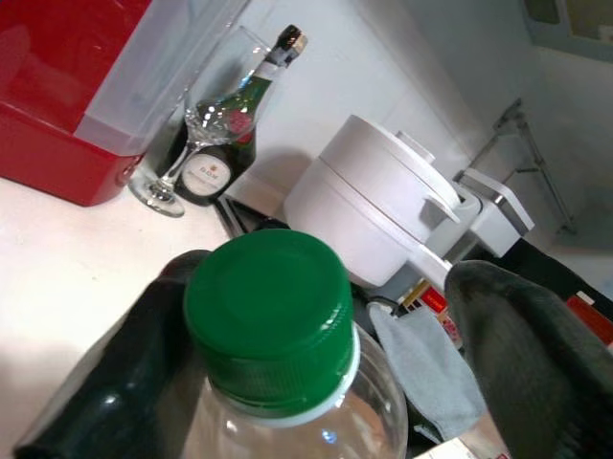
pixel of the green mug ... Not in frame
pixel (500, 185) depth value ... 0.79 m
green screw cap in frame ... Yes
sensor-to-pixel (42, 333) distance ... 0.20 m
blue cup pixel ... Blue cup not visible
